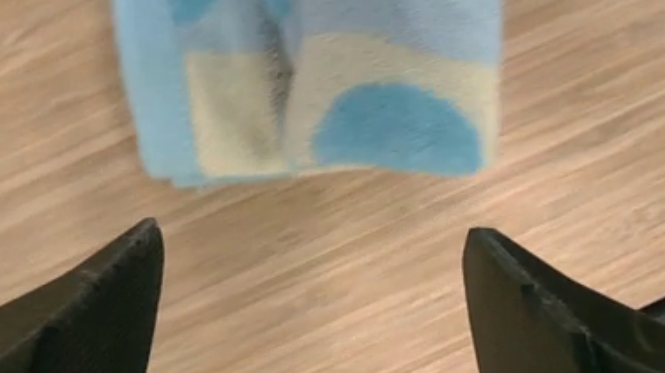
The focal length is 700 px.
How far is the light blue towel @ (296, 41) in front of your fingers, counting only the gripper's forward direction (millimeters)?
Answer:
66
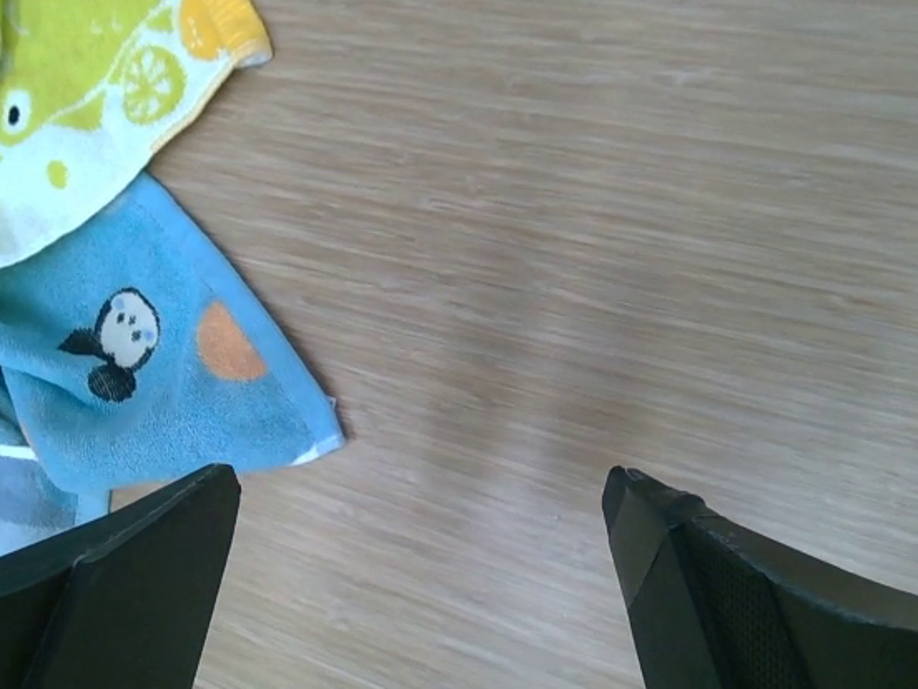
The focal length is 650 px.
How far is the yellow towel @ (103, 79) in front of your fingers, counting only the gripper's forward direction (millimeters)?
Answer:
233
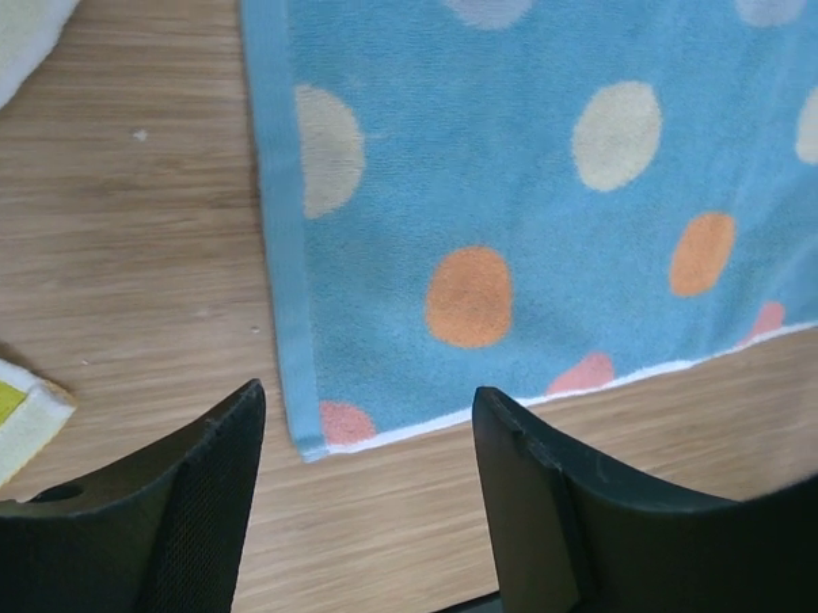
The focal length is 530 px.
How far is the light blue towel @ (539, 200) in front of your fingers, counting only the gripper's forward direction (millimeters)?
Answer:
103
